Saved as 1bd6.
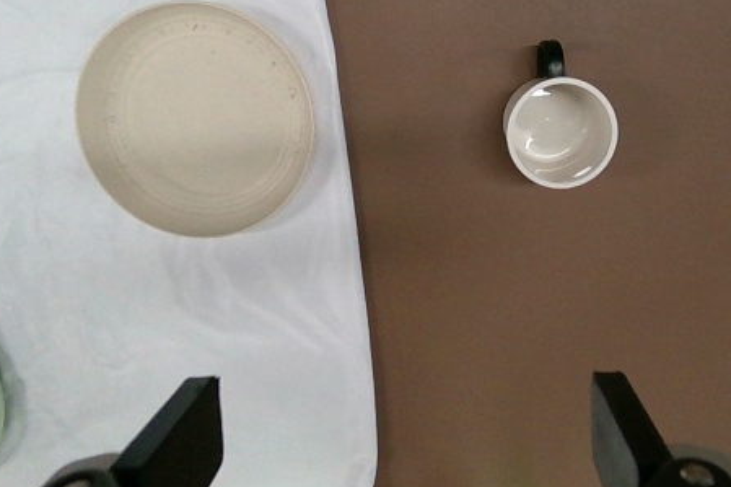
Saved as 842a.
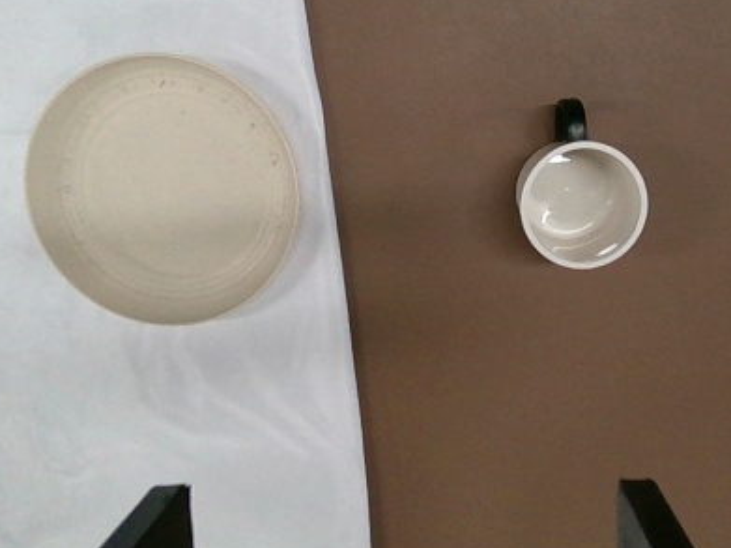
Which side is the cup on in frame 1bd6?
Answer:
right
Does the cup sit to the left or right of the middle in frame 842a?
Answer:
right
